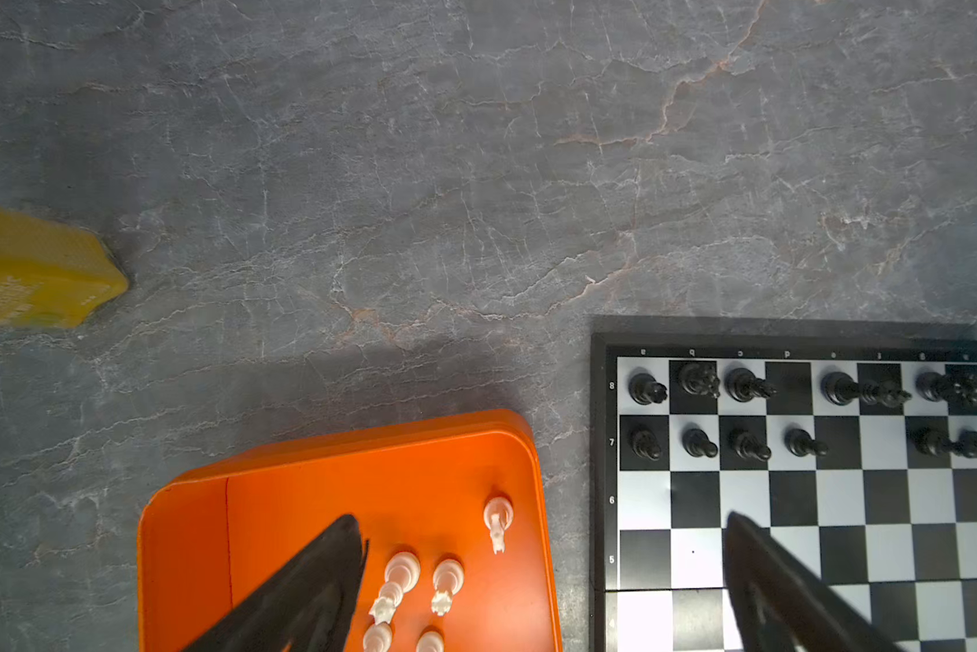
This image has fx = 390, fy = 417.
Which vertical line of a 3x3 composition grid lies farther from the board @ (893, 520): right or left? -> Left.
If I add a logo on one half, which half makes it overlap the part of the board @ (893, 520), left or right? -> Right.
